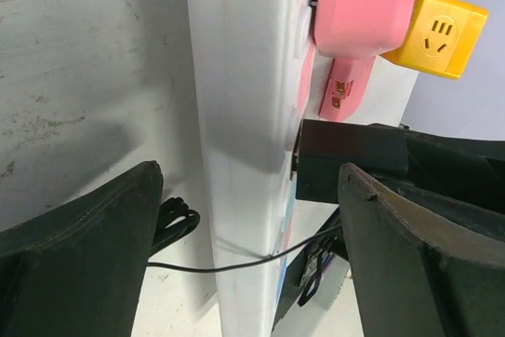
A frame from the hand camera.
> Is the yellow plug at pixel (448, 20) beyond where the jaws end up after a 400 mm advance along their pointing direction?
No
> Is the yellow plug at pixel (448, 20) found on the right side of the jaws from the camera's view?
Yes
